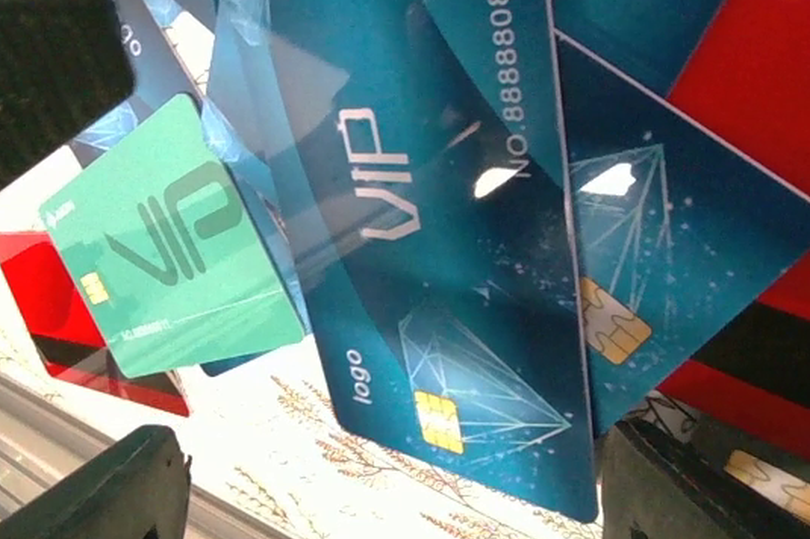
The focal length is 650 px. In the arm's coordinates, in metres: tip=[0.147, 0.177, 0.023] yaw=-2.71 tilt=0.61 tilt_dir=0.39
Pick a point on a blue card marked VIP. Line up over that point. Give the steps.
Blue card marked VIP: pixel (695, 226)
Going straight down, the gripper lands at: (454, 402)
Error right in the picture ≈ 0.030 m
Error up in the picture ≈ 0.039 m
Picture right, in the arm's axes = (cos(yaw), sin(yaw)) = (cos(-2.71), sin(-2.71)) = (-0.908, -0.418)
Picture up, in the arm's axes = (-sin(yaw), cos(yaw)) = (0.418, -0.908)
Move = error right · picture right + error up · picture up = 0.030 · (-0.908, -0.418) + 0.039 · (0.418, -0.908) = (-0.011, -0.048) m
Goal = tip + move = (0.147, 0.177) + (-0.011, -0.048) = (0.136, 0.129) m
Distance to move = √((-0.011)² + (-0.048)²) = 0.049 m
Lined up before moving (within 0.02 m)? 0.049 ≥ 0.02, so no
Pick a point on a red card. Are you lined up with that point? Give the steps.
Red card: pixel (67, 336)
Going straight down, the gripper lands at: (454, 402)
Error right in the picture ≈ -0.141 m
Error up in the picture ≈ -0.042 m, after correcting for the viewing angle (in raw pixels, the point is above the landing spot)
Picture right, in the arm's axes = (cos(yaw), sin(yaw)) = (cos(-2.71), sin(-2.71)) = (-0.908, -0.418)
Picture up, in the arm's axes = (-sin(yaw), cos(yaw)) = (0.418, -0.908)
Move = error right · picture right + error up · picture up = -0.141 · (-0.908, -0.418) + (-0.042) · (0.418, -0.908) = (0.110, 0.097) m
Goal = tip + move = (0.147, 0.177) + (0.110, 0.097) = (0.257, 0.274) m
Distance to move = √(0.110² + 0.097²) = 0.147 m
Lined up (within 0.02 m)? 0.147 ≥ 0.02, so no
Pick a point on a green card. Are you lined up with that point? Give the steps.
Green card: pixel (183, 291)
Going straight down, the gripper lands at: (454, 402)
Error right in the picture ≈ -0.074 m
Error up in the picture ≈ -0.003 m
Picture right, in the arm's axes = (cos(yaw), sin(yaw)) = (cos(-2.71), sin(-2.71)) = (-0.908, -0.418)
Picture up, in the arm's axes = (-sin(yaw), cos(yaw)) = (0.418, -0.908)
Move = error right · picture right + error up · picture up = -0.074 · (-0.908, -0.418) + (-0.003) · (0.418, -0.908) = (0.066, 0.034) m
Goal = tip + move = (0.147, 0.177) + (0.066, 0.034) = (0.213, 0.211) m
Distance to move = √(0.066² + 0.034²) = 0.074 m
Lined up (within 0.02 m)? 0.074 ≥ 0.02, so no
